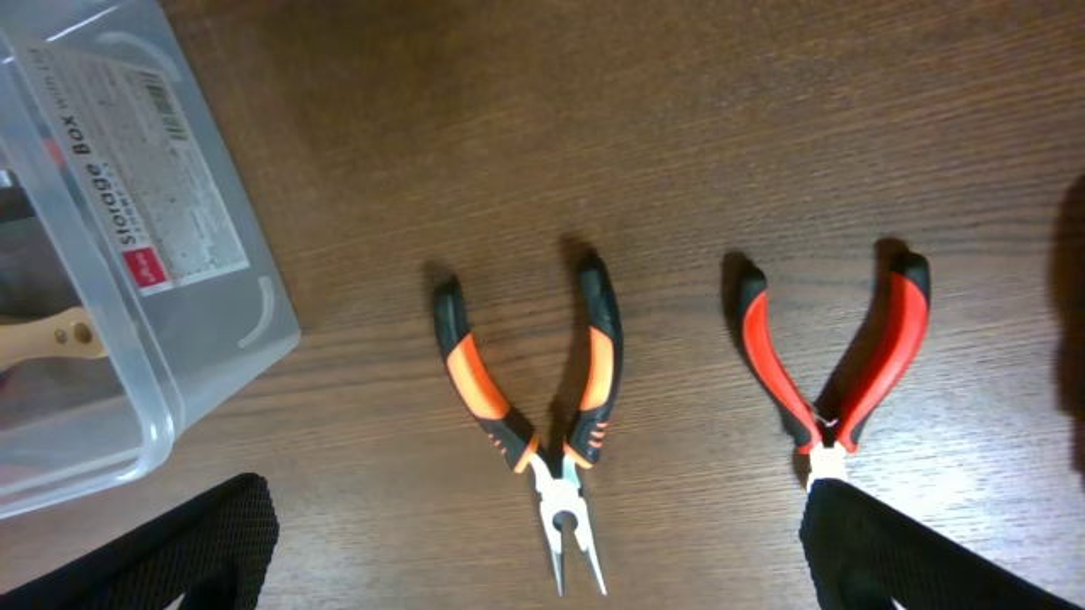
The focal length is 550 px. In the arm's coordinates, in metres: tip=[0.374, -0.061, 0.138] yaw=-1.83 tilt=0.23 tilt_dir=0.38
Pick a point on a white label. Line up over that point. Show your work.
White label: pixel (107, 99)
Going straight down, the gripper lands at: (585, 313)
Offset right in the picture ≈ -0.164 m
Offset up in the picture ≈ 0.080 m
Picture right, in the arm's axes = (cos(yaw), sin(yaw)) = (cos(-1.83), sin(-1.83)) = (-0.256, -0.967)
Picture up, in the arm's axes = (-sin(yaw), cos(yaw)) = (0.967, -0.256)
Move = offset right × picture right + offset up × picture up = -0.164 × (-0.256, -0.967) + 0.080 × (0.967, -0.256) = (0.119, 0.138) m
Target = tip + move = (0.374, -0.061) + (0.119, 0.138) = (0.493, 0.077) m
Distance to move = √(0.119² + 0.138²) = 0.182 m
Lined up already (within 0.02 m)? 0.182 ≥ 0.02, so no
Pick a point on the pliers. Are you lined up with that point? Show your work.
Pliers: pixel (511, 431)
Going straight down, the gripper lands at: (585, 313)
Offset right in the picture ≈ -0.031 m
Offset up in the picture ≈ -0.055 m
Picture right, in the arm's axes = (cos(yaw), sin(yaw)) = (cos(-1.83), sin(-1.83)) = (-0.256, -0.967)
Picture up, in the arm's axes = (-sin(yaw), cos(yaw)) = (0.967, -0.256)
Move = offset right × picture right + offset up × picture up = -0.031 × (-0.256, -0.967) + (-0.055) × (0.967, -0.256) = (-0.045, 0.044) m
Target = tip + move = (0.374, -0.061) + (-0.045, 0.044) = (0.329, -0.017) m
Distance to move = √((-0.045)² + 0.044²) = 0.063 m
Lined up (within 0.02 m)? 0.063 ≥ 0.02, so no
